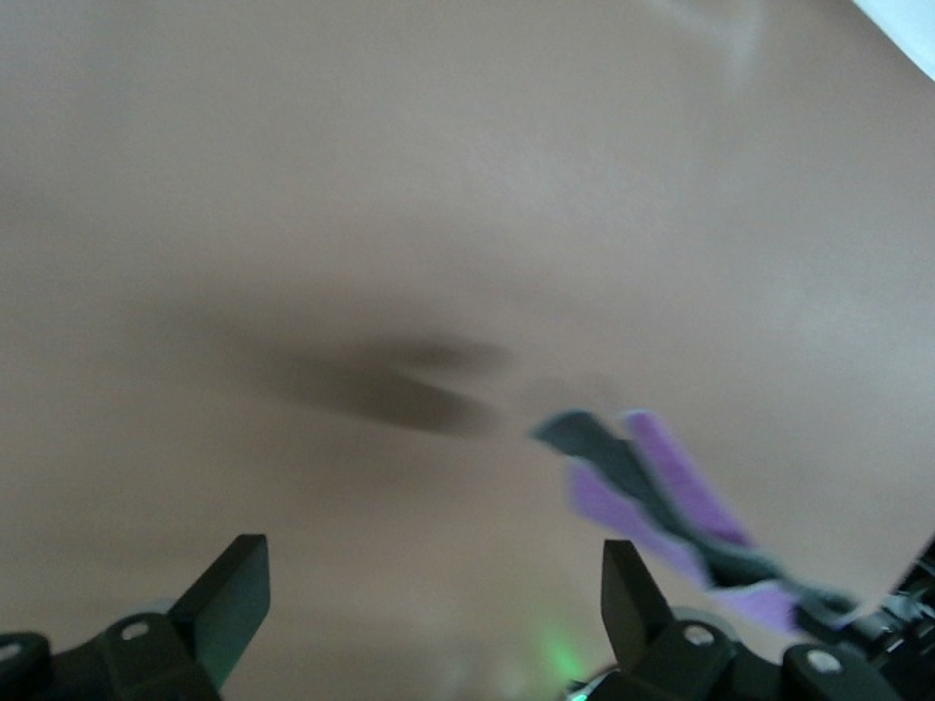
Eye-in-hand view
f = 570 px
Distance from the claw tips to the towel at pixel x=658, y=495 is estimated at 31.6 cm.
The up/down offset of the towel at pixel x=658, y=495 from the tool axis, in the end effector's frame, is 6.9 cm down.
